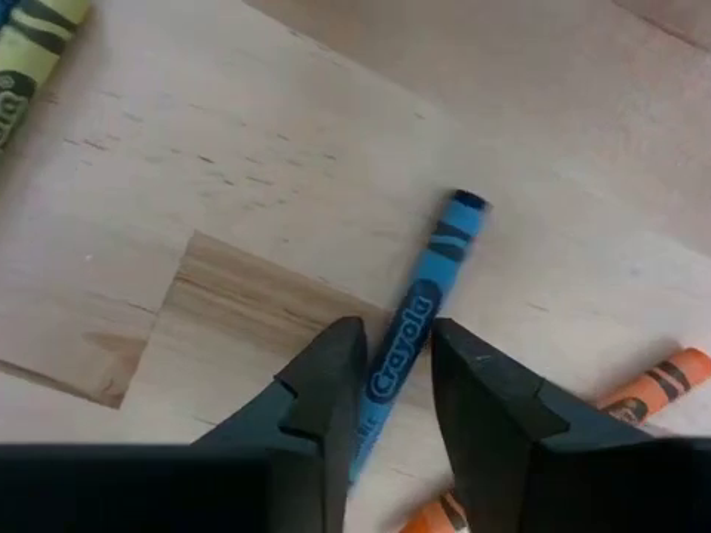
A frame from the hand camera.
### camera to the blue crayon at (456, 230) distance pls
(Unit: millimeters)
103mm.

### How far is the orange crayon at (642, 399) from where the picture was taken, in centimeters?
11.7cm.

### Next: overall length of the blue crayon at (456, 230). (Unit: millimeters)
58mm.

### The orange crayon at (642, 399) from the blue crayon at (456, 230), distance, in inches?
2.5in.

